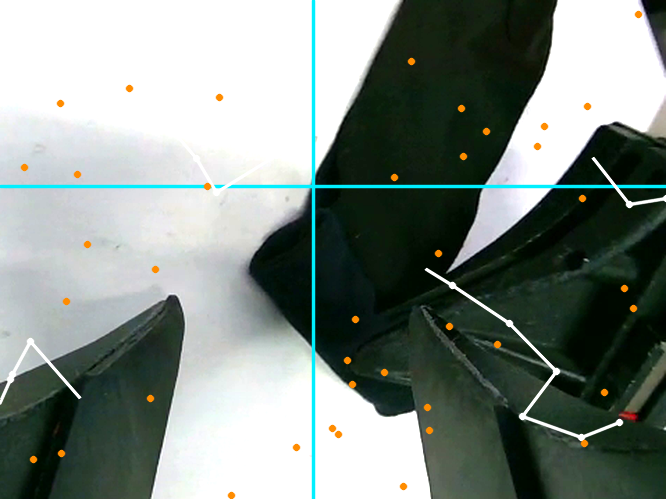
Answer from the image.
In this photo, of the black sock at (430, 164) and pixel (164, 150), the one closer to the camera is pixel (164, 150).
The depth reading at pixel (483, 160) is 9.8 in.
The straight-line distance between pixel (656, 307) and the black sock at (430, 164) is 3.8 in.
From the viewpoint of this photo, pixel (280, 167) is 7.2 in away.
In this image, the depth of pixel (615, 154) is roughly 7.2 in.
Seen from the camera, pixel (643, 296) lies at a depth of 6.7 in.
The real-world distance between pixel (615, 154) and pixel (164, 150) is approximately 5.7 in.
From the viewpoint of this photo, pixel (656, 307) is 6.9 in away.
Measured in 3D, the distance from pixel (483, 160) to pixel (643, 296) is 3.9 in.
